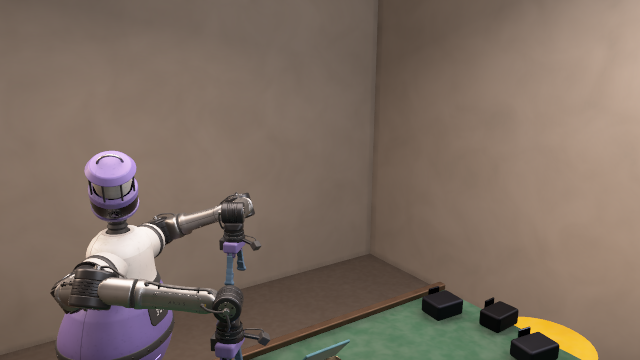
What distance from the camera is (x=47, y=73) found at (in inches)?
114.38

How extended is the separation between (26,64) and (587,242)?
3.251 m

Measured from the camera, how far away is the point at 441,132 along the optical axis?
12.192 ft

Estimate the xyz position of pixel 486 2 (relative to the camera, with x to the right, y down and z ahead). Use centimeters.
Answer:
(104.0, -110.9, 325.8)

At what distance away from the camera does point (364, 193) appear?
442.4 cm

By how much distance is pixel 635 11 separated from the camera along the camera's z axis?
8.390 feet

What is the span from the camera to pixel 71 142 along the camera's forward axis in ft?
10.007

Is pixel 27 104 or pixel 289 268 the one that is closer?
pixel 27 104

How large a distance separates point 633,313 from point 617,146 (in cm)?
89.1

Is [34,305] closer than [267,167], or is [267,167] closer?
[34,305]

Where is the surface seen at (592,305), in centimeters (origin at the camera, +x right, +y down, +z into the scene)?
(154.2, 71.0, 295.1)

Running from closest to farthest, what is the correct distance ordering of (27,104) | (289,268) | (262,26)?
(27,104), (262,26), (289,268)

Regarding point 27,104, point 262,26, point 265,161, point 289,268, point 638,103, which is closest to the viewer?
point 638,103

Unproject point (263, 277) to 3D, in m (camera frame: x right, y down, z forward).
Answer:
(-0.436, 0.752, 4.023)

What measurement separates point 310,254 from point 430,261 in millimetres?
955

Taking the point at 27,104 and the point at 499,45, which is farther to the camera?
the point at 499,45

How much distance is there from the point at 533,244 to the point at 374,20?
207.1 cm

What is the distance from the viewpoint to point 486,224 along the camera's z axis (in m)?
3.495

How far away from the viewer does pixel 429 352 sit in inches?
64.96

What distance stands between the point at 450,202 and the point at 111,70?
240.5 centimetres

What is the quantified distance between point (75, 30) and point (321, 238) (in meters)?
2.332

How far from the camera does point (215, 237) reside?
3.716m

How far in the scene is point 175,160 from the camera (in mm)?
3428
